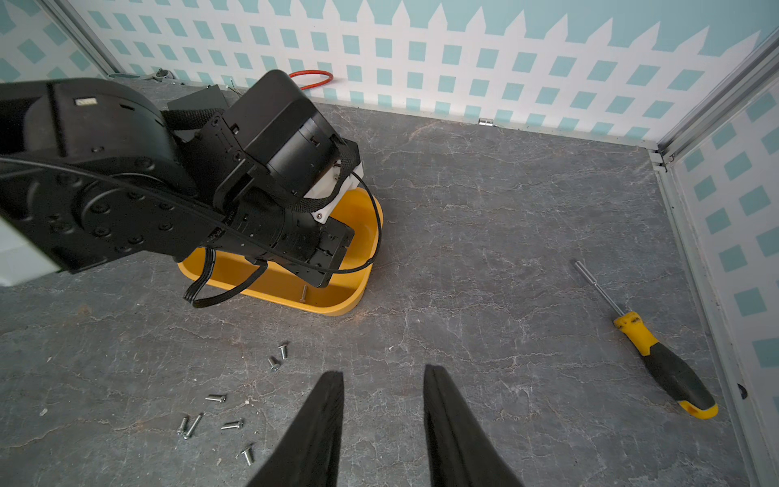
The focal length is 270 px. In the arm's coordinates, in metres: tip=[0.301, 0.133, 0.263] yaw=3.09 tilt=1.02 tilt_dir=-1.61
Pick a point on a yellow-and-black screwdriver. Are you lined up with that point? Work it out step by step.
Yellow-and-black screwdriver: pixel (658, 358)
Where the gripper would land, going straight down: (389, 409)
Gap right in the picture ~ 0.305 m
Gap up in the picture ~ 0.048 m
Picture right, in the arm's axes = (cos(yaw), sin(yaw)) = (cos(3.09), sin(3.09)) = (-0.999, 0.052)
Picture up, in the arm's axes = (-sin(yaw), cos(yaw)) = (-0.052, -0.999)
Move = gap right * picture right + gap up * picture up = 0.305 * (-0.999, 0.052) + 0.048 * (-0.052, -0.999) = (-0.307, -0.032) m
New position = tip + move = (0.301, 0.133) + (-0.307, -0.032) = (-0.006, 0.101) m
Distance to move = sqrt((-0.307)**2 + (-0.032)**2) = 0.309 m
Lined up (within 0.02 m)? 0.309 >= 0.02, so no
